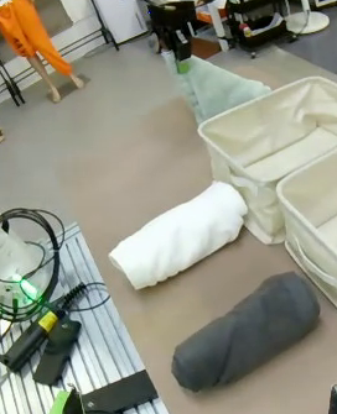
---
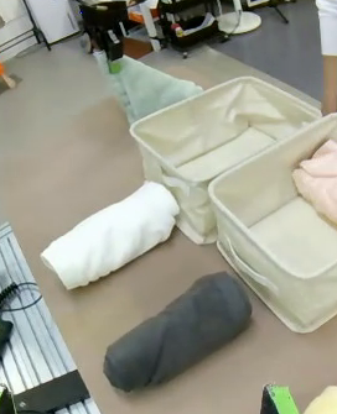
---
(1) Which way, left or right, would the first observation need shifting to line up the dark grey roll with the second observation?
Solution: Left
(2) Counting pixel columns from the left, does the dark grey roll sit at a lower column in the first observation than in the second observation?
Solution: No
